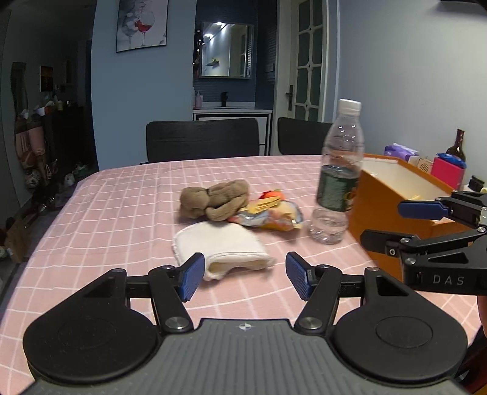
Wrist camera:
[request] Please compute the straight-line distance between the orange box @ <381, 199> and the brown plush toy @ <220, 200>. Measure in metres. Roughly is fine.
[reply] About 0.26 metres.
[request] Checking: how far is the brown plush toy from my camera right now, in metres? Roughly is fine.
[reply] About 0.39 metres.
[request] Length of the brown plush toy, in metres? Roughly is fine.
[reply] About 0.12 metres.
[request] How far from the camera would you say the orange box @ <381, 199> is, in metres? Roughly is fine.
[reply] About 0.30 metres.
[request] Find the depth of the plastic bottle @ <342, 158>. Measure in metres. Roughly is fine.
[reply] About 0.29 metres.
